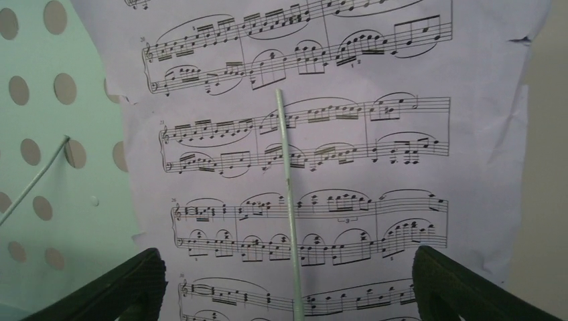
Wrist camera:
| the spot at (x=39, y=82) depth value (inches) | 7.4 |
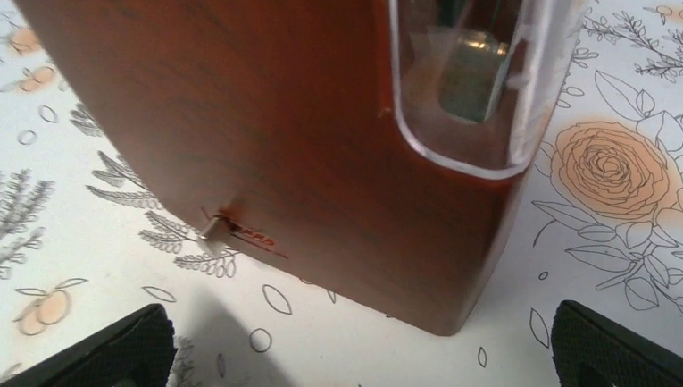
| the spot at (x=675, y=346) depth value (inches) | 3.7 |
